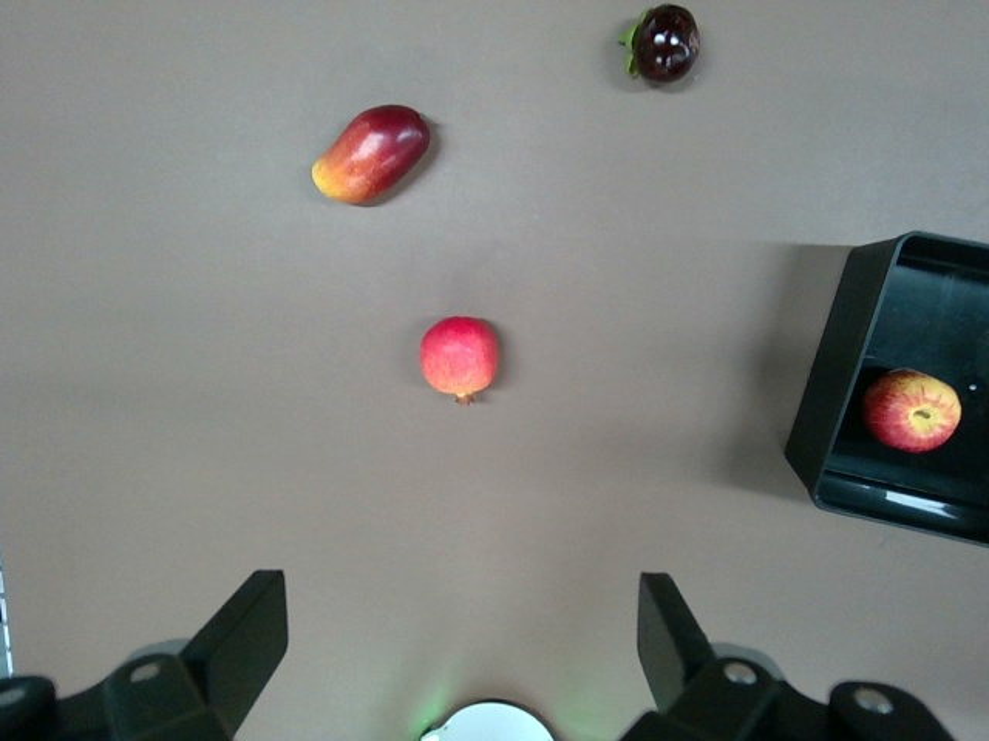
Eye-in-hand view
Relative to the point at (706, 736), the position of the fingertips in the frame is higher.
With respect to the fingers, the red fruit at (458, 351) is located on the left.
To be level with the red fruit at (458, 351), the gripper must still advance 0.408m.
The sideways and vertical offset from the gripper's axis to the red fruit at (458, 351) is 0.029m to the left and 0.051m up.
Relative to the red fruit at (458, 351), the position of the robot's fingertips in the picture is lower.
